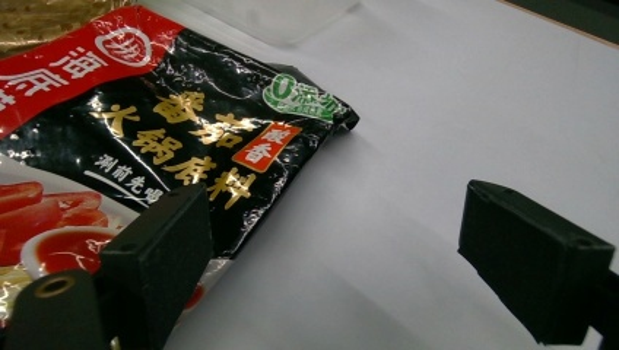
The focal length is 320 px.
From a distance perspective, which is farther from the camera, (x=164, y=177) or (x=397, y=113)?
(x=397, y=113)

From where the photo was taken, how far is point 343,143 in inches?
7.11

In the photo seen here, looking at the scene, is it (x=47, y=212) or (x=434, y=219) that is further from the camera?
(x=434, y=219)

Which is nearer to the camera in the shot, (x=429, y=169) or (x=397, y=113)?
(x=429, y=169)

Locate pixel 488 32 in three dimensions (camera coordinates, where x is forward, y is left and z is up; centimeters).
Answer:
(29.3, -16.7, 13.3)

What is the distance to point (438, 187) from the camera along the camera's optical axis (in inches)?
6.71

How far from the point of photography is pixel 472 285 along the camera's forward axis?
0.455 ft

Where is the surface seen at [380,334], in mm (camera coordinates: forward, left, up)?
(121, -27, -61)

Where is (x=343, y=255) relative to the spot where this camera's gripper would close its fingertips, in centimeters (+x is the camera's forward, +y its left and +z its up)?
(2.6, -0.6, -2.9)

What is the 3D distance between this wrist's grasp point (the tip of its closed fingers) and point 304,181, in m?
0.049

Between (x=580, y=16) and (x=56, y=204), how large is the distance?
1783 mm

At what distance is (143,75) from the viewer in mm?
156

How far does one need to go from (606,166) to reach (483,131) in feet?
0.259

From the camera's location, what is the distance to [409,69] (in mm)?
237

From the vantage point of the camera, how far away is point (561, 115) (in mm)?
228

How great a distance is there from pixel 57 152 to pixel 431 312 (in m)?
0.159

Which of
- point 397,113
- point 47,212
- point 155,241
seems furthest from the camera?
point 397,113

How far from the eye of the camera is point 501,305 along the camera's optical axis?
0.441 feet

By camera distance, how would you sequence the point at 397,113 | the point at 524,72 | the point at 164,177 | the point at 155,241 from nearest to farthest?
1. the point at 155,241
2. the point at 164,177
3. the point at 397,113
4. the point at 524,72

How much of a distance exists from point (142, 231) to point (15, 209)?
0.068 m

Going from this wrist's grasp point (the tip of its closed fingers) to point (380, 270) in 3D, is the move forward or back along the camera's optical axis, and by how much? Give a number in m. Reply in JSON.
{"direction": "forward", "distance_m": 0.025}

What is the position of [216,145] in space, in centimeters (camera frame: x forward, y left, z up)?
(14.1, 4.1, 1.3)

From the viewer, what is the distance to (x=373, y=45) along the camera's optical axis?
250mm

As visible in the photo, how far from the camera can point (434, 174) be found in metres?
0.176

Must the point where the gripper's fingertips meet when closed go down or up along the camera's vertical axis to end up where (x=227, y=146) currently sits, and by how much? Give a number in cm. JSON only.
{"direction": "up", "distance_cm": 1.9}

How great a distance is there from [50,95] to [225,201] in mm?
88

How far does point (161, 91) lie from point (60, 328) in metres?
0.130
